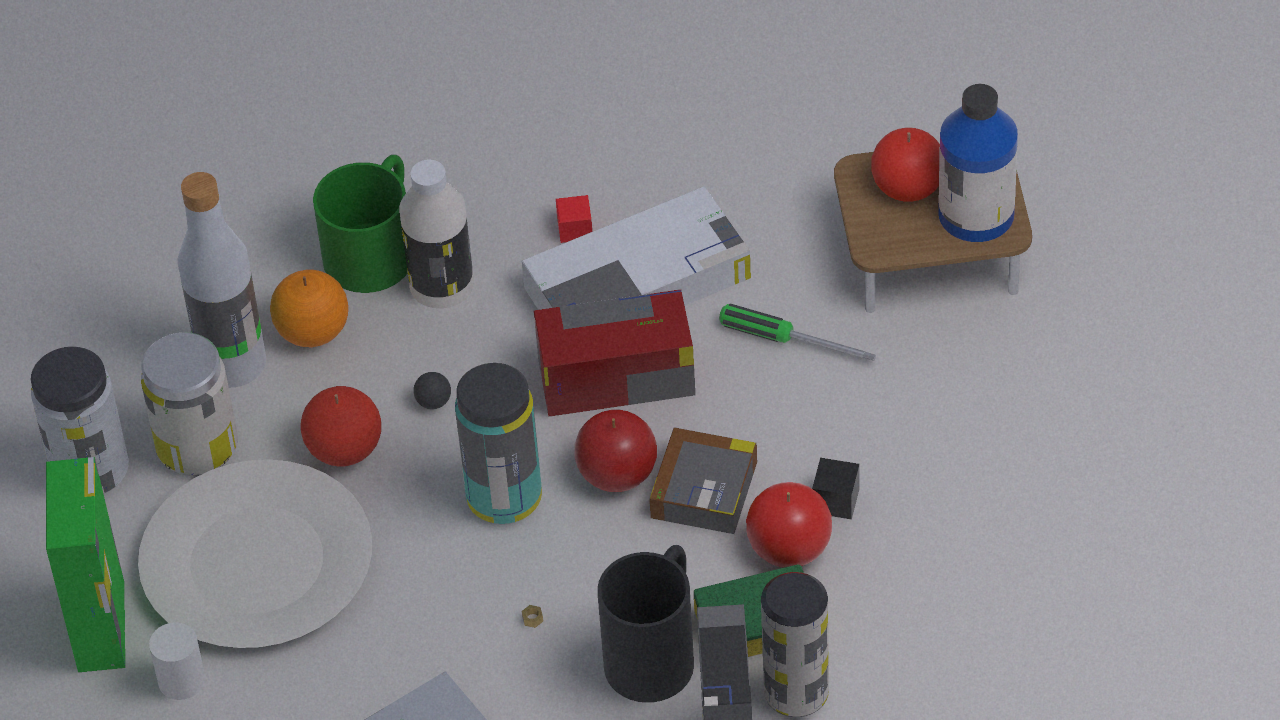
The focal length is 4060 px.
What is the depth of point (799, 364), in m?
3.529
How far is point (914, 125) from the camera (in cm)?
370.2
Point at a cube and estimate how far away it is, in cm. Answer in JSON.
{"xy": [573, 217], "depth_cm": 360.9}
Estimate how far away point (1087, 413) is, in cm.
348.1
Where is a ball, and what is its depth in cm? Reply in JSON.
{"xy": [432, 390], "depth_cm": 349.1}
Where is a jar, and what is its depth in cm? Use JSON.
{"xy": [188, 403], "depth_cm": 340.3}
